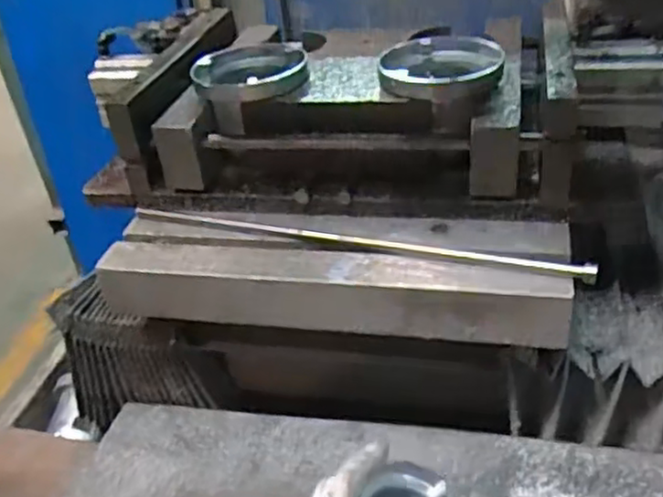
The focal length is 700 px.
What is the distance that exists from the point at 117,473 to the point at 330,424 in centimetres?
17.4

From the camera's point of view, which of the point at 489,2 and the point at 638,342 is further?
the point at 489,2

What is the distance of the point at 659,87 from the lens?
51.6cm

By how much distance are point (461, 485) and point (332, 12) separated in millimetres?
795

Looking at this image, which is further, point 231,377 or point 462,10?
point 462,10

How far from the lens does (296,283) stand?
18.70 inches

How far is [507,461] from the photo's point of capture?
0.529 m

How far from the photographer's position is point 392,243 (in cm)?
49.8

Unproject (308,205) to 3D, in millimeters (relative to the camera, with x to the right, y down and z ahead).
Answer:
(-17, -33, 530)

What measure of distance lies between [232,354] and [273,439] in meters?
0.078

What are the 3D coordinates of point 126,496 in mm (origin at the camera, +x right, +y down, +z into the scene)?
(-157, 191, 534)

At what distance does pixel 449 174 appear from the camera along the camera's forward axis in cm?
53.9

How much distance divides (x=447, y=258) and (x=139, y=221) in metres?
0.244

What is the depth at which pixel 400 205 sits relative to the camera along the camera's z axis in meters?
0.522

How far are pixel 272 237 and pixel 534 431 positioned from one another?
10.30 inches

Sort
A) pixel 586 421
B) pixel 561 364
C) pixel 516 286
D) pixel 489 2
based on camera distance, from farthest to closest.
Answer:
pixel 489 2
pixel 586 421
pixel 561 364
pixel 516 286

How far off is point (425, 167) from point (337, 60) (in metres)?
0.116

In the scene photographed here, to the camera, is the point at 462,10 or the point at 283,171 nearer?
the point at 283,171

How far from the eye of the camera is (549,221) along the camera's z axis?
492 millimetres

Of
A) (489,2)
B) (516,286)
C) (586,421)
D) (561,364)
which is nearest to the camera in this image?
(516,286)

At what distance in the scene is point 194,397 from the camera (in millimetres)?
611

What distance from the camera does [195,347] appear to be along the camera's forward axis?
22.26 inches

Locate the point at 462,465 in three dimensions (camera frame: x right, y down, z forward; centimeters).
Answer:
(10.0, 16.6, 53.2)
